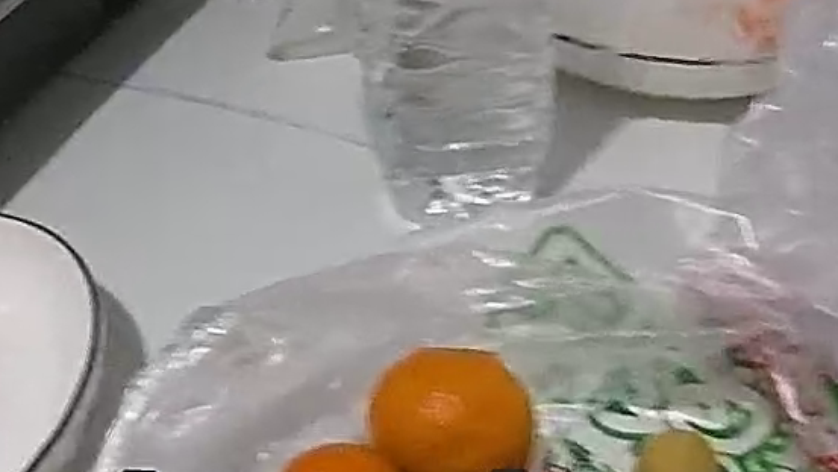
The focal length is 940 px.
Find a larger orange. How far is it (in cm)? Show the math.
Pixel: (449, 416)
Edge pixels: (397, 466), (509, 371)
Size in pixels = √((509 − 397)² + (466 − 371)²) = 147 px
Physical size ≈ 3.8 cm
Depth = focal length × physical size ÷ size in pixels = 940 × 3.8 ÷ 147 = 24.3 cm
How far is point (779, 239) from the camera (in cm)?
22.5
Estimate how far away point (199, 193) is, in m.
0.392
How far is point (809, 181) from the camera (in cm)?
23.6
